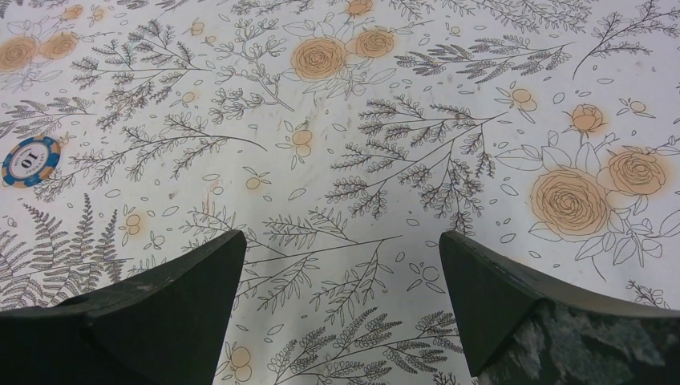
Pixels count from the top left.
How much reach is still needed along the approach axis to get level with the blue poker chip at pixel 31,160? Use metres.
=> 0.09 metres
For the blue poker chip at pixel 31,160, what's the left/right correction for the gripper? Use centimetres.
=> 22 centimetres to the left
